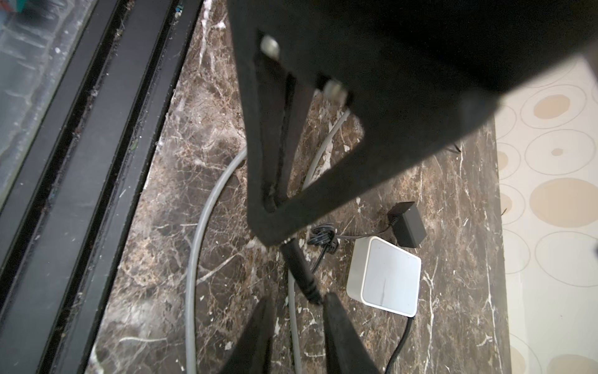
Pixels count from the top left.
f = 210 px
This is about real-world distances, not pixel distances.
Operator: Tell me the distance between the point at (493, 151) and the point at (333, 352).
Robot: I'd say 69.0 centimetres.
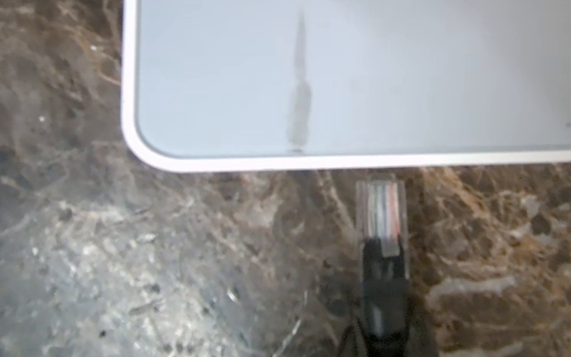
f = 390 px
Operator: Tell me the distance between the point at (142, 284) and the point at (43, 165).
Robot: I'd say 3.7 centimetres.
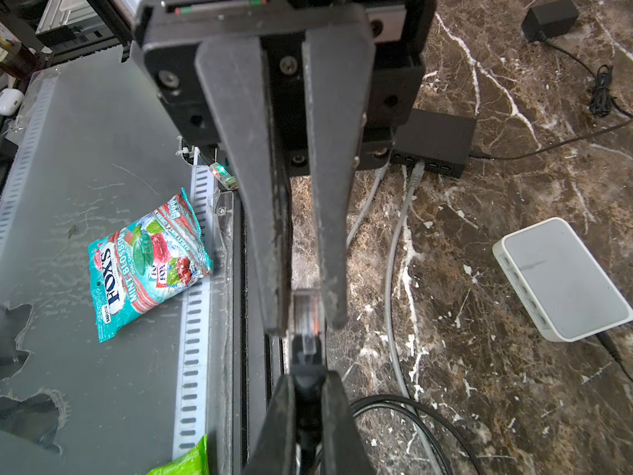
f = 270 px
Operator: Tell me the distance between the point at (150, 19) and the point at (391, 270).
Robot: I'd say 28.5 centimetres.
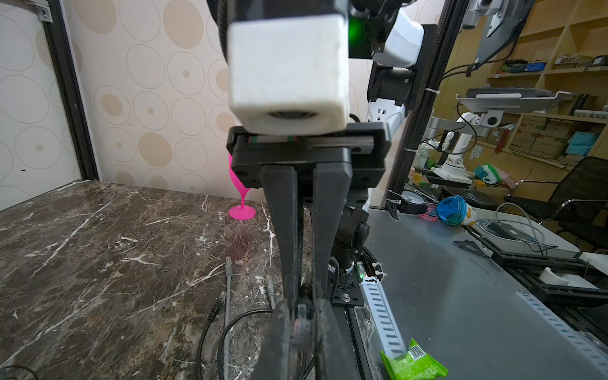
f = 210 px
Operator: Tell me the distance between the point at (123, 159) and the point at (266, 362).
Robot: I'd say 86.9 centimetres.
